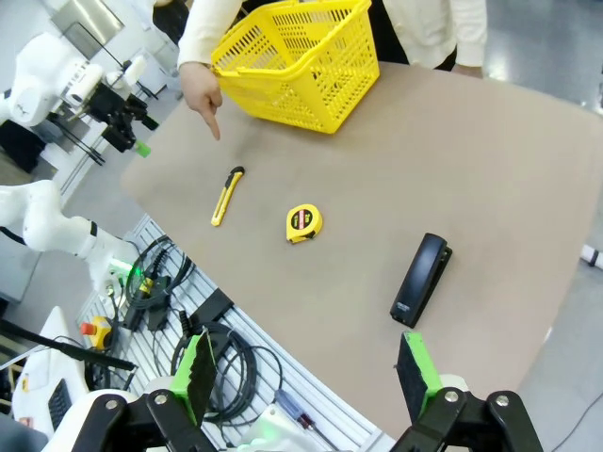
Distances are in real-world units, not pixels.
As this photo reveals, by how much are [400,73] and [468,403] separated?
0.69 m

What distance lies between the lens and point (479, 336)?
0.36 meters

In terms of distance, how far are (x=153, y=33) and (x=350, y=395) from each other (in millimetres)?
4627

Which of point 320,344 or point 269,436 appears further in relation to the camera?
point 269,436

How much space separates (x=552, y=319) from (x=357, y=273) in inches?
10.94

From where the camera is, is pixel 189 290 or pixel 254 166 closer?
pixel 254 166

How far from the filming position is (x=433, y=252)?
1.280 ft

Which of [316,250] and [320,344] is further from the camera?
[316,250]

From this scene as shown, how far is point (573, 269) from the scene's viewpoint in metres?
0.34

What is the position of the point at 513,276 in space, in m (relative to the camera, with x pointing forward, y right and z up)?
(0.374, 0.270, -0.056)

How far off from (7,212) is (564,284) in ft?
3.56

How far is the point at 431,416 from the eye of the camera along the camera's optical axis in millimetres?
82

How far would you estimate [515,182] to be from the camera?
426 millimetres

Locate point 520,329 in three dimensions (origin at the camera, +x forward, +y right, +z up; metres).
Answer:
(0.341, 0.263, -0.116)

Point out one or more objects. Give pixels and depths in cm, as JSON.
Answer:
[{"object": "long yellow utility knife", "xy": [226, 196], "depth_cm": 68.7}, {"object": "yellow lattice basket", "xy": [301, 61], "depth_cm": 46.9}, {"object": "black stapler", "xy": [420, 279], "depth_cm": 39.0}, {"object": "round yellow tape measure", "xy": [303, 222], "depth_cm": 54.4}]

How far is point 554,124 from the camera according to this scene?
0.43m

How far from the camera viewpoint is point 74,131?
11.492 ft

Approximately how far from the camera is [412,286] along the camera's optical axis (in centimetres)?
39.2
